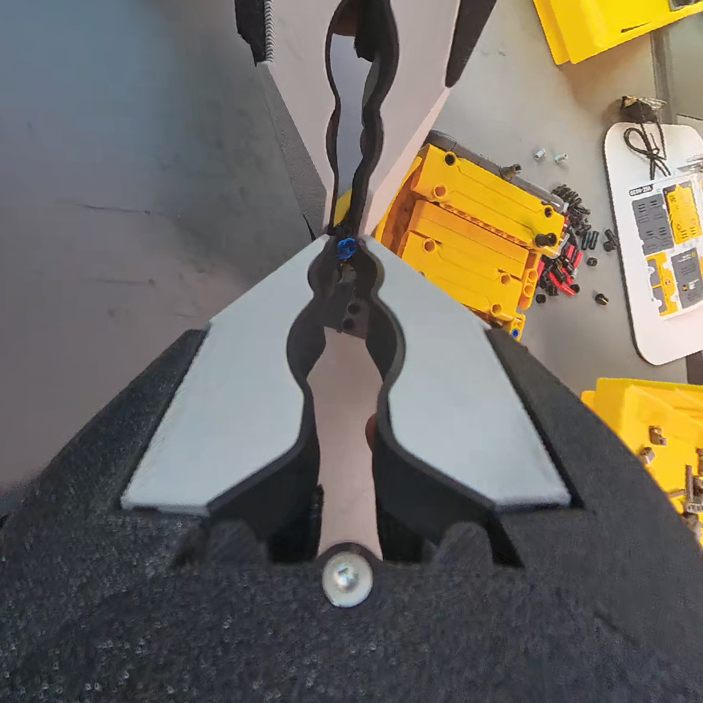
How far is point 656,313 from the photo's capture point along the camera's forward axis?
1.377 feet

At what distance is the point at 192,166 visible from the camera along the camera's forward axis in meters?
0.24

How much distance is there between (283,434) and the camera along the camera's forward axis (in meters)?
0.08

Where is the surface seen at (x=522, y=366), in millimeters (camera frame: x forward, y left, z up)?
(87, -32, -2)

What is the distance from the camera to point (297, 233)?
0.27 metres

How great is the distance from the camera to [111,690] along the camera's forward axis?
49 mm

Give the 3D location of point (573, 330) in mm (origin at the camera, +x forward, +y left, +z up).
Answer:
(379, -185, 21)

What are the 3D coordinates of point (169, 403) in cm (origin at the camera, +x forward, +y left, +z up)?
(8.0, 3.1, -0.8)

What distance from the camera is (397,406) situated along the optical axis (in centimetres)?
8.0

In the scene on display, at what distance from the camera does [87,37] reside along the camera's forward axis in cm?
21.3

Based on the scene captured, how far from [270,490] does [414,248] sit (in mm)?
164

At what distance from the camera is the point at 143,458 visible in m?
0.07

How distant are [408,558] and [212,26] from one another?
1.115 ft

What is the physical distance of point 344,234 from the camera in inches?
6.38
